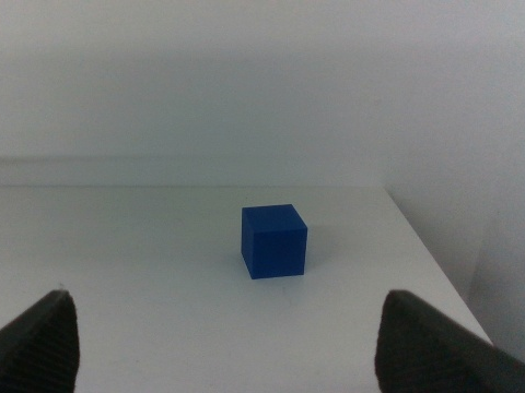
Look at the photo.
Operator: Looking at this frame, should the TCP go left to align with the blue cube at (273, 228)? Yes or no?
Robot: no
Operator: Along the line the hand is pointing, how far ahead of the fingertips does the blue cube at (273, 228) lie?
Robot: The blue cube at (273, 228) is 30.3 centimeters ahead.
